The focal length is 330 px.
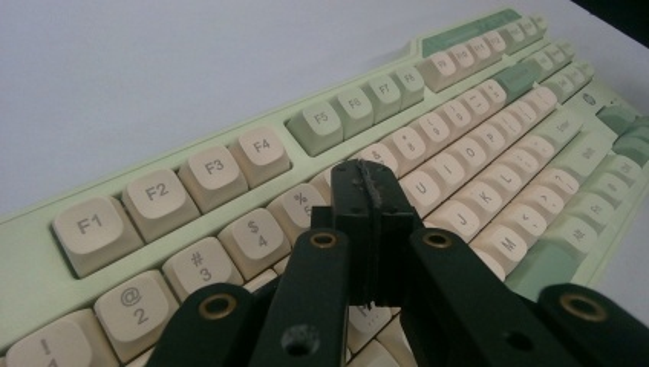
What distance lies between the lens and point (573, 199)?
0.16 metres

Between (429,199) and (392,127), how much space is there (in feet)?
0.13

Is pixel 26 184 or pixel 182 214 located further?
pixel 26 184

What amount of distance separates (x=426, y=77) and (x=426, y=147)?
1.97 inches

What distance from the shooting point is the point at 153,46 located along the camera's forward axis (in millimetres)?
188

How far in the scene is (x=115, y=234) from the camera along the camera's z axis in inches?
3.62

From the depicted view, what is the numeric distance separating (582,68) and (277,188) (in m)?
0.23

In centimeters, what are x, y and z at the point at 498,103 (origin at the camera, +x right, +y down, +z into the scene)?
(9.3, -4.3, 17.6)

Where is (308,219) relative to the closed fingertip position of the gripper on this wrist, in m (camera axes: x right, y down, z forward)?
(-0.015, 0.010, 0.000)

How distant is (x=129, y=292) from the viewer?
0.09 meters

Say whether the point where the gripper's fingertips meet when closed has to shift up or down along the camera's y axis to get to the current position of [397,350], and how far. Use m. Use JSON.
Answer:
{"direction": "down", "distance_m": 0.049}

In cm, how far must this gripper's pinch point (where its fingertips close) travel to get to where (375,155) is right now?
2.8

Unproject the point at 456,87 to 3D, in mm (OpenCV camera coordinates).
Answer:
(72, -52, 181)

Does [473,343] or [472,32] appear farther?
[472,32]

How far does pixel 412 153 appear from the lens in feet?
0.46

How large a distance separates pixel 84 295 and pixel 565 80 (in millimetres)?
268

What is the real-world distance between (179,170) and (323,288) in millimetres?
71

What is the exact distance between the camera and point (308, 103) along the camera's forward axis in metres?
0.14

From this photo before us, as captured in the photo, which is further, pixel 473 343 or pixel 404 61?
pixel 404 61

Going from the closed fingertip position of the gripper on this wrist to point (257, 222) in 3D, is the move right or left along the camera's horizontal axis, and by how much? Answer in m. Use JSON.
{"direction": "left", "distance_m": 0.031}

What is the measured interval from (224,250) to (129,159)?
0.264 ft

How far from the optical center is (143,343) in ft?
0.28

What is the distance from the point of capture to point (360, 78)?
0.537 feet

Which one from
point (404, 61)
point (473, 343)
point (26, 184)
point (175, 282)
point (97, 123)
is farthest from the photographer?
point (404, 61)

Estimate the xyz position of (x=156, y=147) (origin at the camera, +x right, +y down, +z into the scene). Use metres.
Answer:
(-0.078, -0.017, 0.154)

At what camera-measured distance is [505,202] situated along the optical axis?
0.15 m

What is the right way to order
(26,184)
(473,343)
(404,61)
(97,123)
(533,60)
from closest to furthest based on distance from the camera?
(473,343), (26,184), (97,123), (404,61), (533,60)
